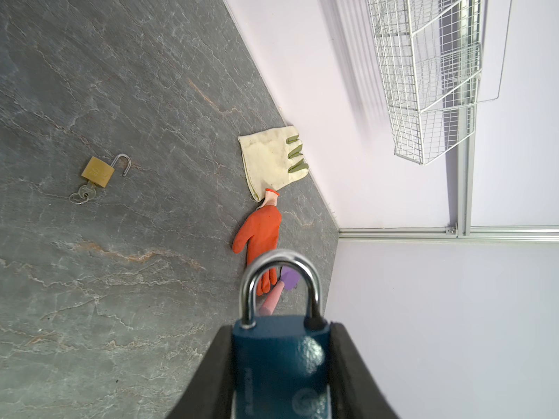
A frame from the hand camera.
Operator: What's the difference between how far the point at (384, 157) is and how far the blue metal padlock @ (277, 366) is from the camera? Round it. Write numbers in words.
Robot: Fifty-nine centimetres.
Operator: What depth does the camera see the point at (315, 44) at? Round it. Write numbers in words.
Robot: Fifty centimetres.
Operator: Measure how far the point at (358, 201) and the point at (245, 352) are from each other. Round it. Write numbers in words.
Robot: Seventy-nine centimetres.
Operator: How far does the point at (284, 127) lie from the point of view of this shot? Round it. Write numbers in words.
Robot: Sixty centimetres.
Operator: How far is the point at (358, 201) from where the picture was taken? Round it. Write numbers in words.
Robot: Eighty-two centimetres.
